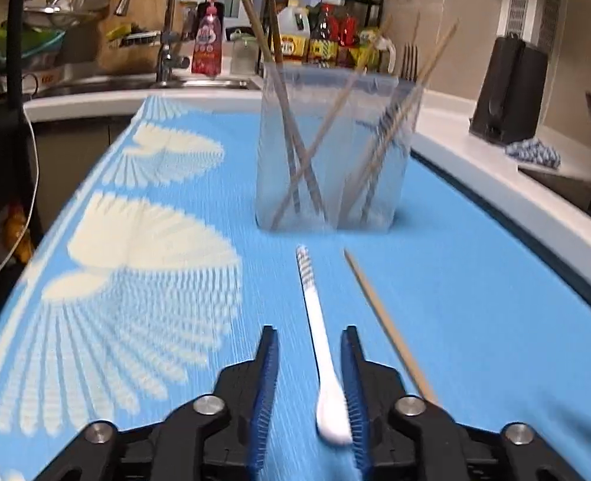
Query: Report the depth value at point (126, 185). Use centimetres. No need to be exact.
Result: Around 38 centimetres.
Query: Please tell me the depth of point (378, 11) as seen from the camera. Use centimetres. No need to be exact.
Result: It's roughly 113 centimetres from the lens.
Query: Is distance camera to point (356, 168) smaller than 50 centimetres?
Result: Yes
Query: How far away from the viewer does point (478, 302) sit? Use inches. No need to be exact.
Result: Its depth is about 11 inches.
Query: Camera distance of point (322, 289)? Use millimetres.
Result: It's roughly 276 millimetres from the lens.
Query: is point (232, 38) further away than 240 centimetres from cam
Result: No
